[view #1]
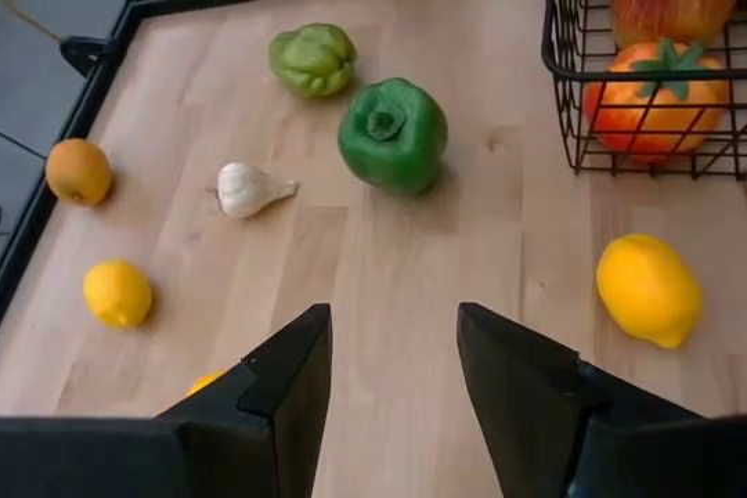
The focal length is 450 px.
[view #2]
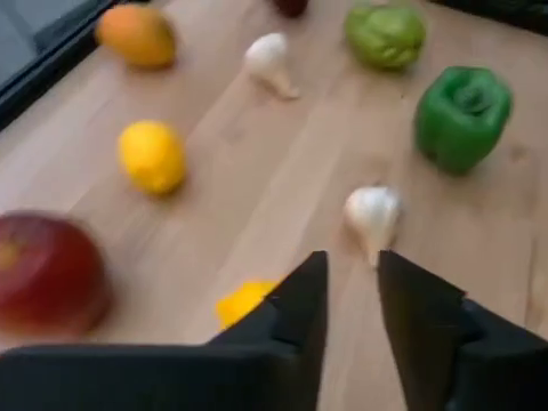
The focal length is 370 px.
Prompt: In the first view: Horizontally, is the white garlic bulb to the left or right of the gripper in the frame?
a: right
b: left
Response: b

